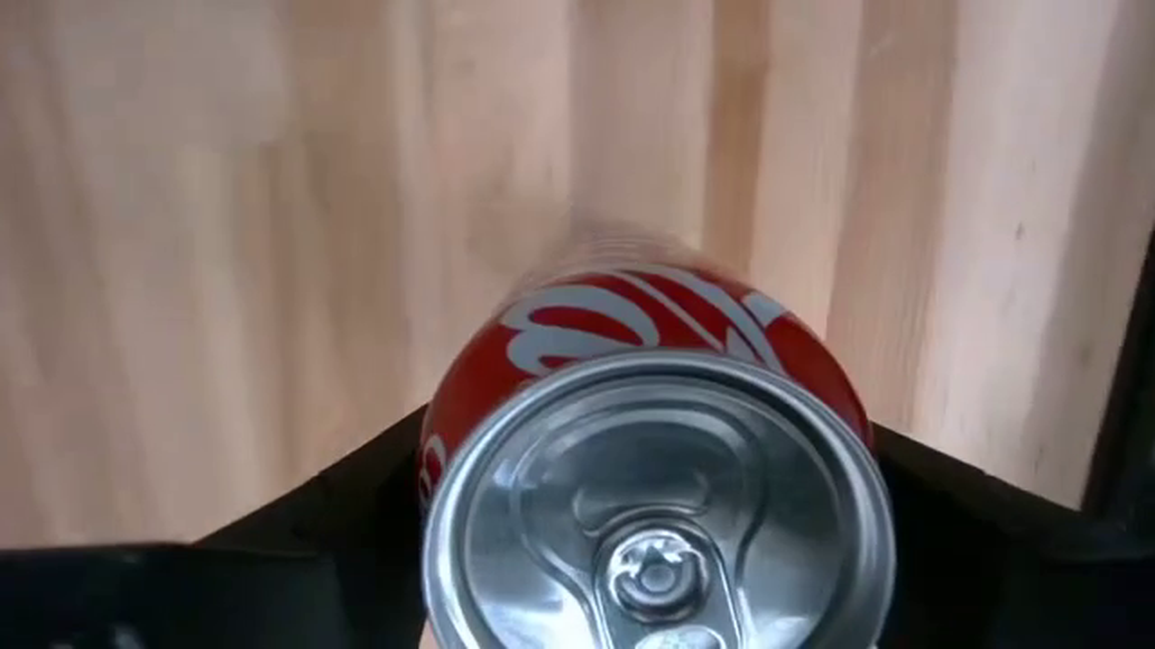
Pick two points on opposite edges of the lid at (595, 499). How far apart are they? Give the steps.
True size ≈ 5.2 cm
Edge pixels: (435, 499), (885, 499)
Size in the image = 885 - 435 = 450 px
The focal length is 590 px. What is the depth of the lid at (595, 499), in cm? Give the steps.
Distance = focal length × true size / size in the image = 590 × 5.2 / 450 = 6.8 cm
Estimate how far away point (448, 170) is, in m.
0.192
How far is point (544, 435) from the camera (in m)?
0.066
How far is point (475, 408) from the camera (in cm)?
6.8
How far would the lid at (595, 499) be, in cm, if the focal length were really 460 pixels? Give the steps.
Distance = focal length × true size / size in the image = 460 × 5.2 / 450 = 5.3 cm
